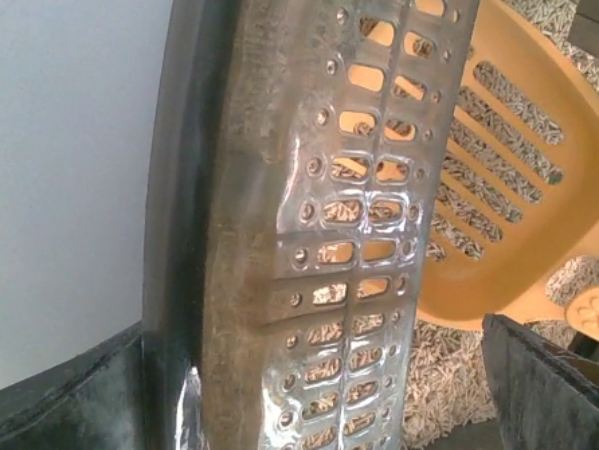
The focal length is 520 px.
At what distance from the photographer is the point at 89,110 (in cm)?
15.4

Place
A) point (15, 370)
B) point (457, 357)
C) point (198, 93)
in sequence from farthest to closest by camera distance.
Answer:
point (457, 357) → point (15, 370) → point (198, 93)

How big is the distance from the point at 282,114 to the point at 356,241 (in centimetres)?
3.1

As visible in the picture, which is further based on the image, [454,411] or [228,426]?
[454,411]

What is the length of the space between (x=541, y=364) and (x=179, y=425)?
74 mm

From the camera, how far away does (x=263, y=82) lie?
0.293 ft

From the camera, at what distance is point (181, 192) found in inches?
3.62

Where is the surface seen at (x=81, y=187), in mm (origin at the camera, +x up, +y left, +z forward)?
(11, 63, 157)

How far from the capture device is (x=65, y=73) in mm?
149

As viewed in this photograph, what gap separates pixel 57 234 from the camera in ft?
0.513

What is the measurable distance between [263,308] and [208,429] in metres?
0.028

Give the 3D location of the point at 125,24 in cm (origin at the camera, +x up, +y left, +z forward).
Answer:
(5.6, 4.9, 15.5)

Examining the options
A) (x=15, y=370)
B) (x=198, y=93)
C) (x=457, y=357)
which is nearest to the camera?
(x=198, y=93)

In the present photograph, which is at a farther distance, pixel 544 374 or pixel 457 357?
pixel 457 357

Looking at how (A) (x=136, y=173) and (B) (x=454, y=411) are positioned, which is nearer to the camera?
(A) (x=136, y=173)

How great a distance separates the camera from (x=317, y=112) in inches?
3.73

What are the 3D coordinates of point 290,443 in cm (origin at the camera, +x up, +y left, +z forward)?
(-4.7, 0.2, 11.0)

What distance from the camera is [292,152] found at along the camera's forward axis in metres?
0.093

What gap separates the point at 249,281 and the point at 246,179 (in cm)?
1.9

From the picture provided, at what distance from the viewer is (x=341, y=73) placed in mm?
96

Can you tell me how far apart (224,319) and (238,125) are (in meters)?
0.035

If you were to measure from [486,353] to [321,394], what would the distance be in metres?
0.058

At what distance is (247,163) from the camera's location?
91mm
